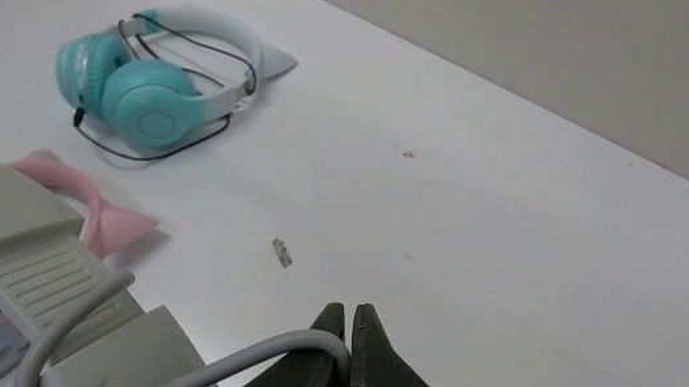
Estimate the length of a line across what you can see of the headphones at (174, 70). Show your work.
Actual size ≈ 20.2 cm
Edge pixels: (76, 111), (258, 36)
Size in the image = √((258 - 76)² + (111 - 36)²) = 197 px
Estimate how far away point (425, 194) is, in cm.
50.3
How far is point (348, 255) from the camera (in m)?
0.468
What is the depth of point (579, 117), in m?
0.543
